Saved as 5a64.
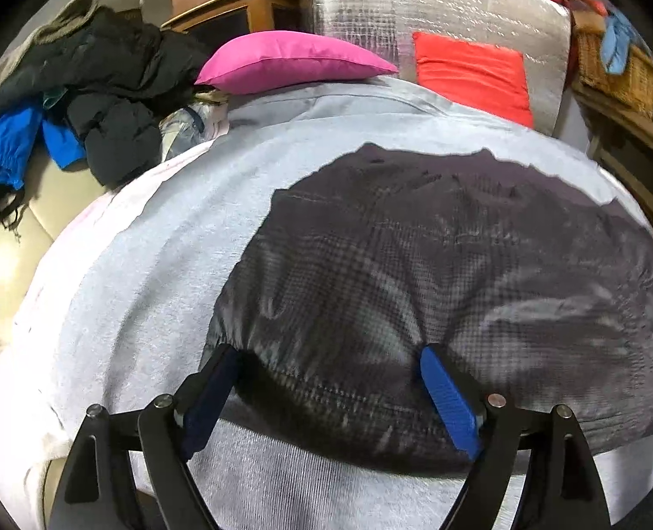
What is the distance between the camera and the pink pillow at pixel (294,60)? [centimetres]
39.4
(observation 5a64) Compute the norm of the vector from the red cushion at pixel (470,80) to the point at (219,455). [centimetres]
93.7
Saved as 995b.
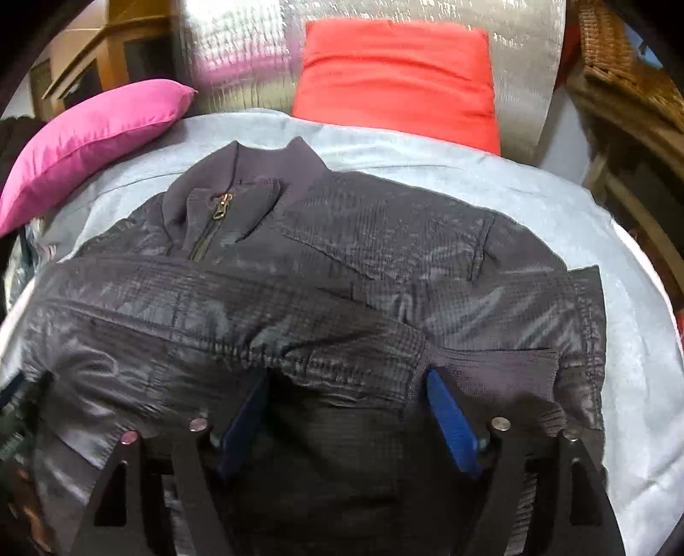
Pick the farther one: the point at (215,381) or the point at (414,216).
point at (414,216)
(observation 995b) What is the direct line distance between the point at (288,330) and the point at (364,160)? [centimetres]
24.5
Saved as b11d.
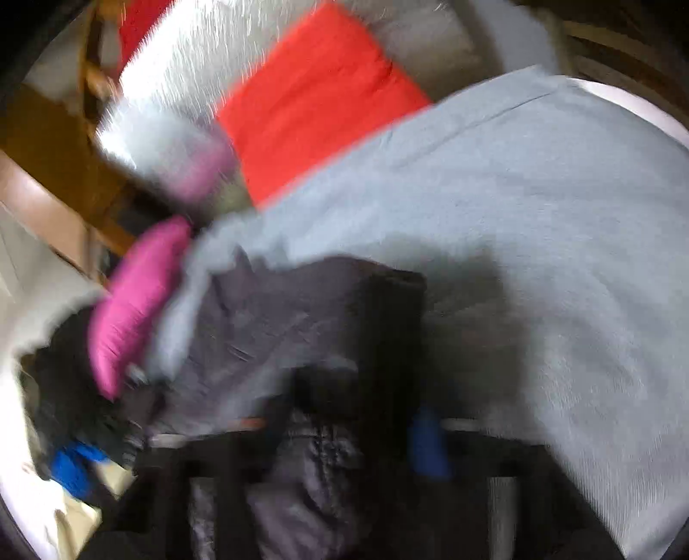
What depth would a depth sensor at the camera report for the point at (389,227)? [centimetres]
17.5
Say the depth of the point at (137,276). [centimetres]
34.2
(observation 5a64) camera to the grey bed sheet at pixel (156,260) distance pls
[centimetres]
20.9
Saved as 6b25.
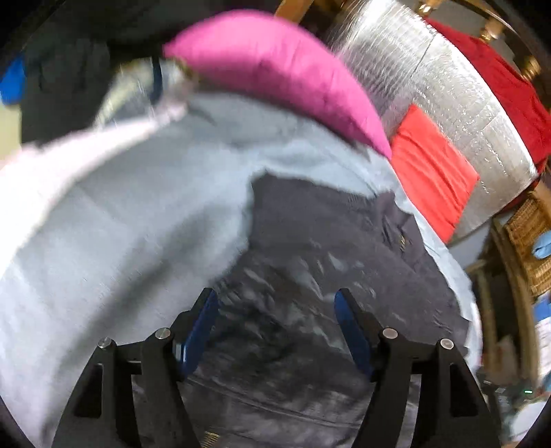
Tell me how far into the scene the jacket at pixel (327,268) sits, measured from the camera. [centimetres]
23.7
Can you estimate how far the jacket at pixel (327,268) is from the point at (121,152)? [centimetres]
32.3
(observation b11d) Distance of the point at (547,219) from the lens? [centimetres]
10.0
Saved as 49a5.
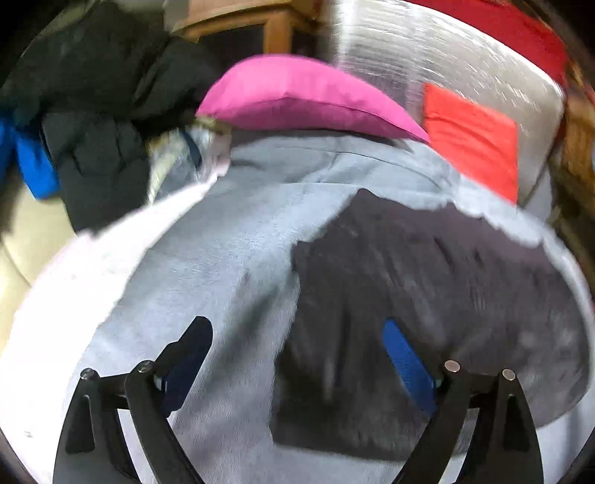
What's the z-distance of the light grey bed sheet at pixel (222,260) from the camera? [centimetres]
24.8
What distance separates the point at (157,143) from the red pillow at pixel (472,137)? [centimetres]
86.4
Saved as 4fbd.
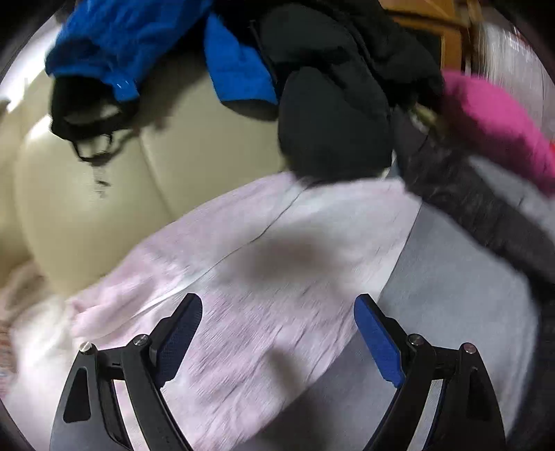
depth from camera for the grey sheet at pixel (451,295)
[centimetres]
14.6
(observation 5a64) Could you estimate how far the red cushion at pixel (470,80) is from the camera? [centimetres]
56.1
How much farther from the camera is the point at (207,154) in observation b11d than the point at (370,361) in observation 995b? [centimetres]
49.6
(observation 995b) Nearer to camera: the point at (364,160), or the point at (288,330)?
point at (288,330)
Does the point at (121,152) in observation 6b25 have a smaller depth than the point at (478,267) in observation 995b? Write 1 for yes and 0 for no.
0
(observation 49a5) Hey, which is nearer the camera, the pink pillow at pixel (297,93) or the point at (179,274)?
point at (179,274)
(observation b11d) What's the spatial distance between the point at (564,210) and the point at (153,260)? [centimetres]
53.3
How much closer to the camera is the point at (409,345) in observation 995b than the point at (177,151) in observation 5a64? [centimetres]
33.4
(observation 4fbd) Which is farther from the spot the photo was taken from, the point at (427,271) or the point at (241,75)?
point at (241,75)
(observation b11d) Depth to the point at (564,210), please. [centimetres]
9.5
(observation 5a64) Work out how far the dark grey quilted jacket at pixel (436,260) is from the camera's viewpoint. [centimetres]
14.2
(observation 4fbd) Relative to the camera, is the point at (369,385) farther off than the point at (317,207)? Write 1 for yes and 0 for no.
0
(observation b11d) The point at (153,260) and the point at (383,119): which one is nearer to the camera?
point at (383,119)
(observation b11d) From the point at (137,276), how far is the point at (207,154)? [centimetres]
46.8
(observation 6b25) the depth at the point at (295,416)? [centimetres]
13.2
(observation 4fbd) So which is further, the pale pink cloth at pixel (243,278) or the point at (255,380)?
pale pink cloth at pixel (243,278)
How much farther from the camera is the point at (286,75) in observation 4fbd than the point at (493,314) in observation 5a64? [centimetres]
11.5
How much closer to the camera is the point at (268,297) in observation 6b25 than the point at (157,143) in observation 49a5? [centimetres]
16.1
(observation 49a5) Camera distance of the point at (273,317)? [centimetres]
20.1
